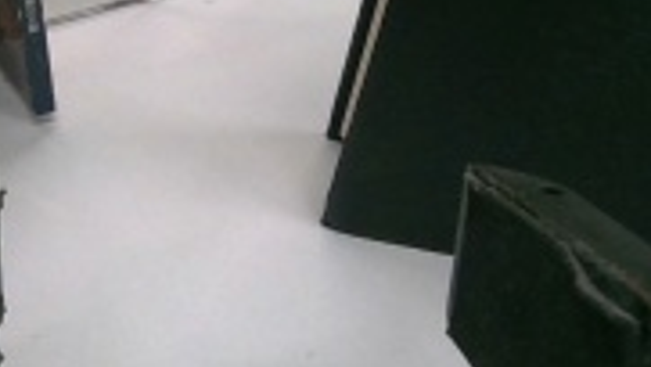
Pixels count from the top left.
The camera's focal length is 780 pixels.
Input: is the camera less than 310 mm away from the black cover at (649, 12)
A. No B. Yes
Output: B. Yes
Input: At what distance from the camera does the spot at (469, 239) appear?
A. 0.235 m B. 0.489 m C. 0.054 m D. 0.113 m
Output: D. 0.113 m
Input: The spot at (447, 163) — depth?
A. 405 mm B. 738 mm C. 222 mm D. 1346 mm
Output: C. 222 mm
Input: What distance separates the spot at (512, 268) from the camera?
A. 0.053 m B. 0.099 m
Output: B. 0.099 m
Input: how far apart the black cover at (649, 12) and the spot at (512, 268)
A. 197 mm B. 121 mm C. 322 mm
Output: B. 121 mm
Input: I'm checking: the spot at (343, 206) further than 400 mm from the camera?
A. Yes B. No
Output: B. No
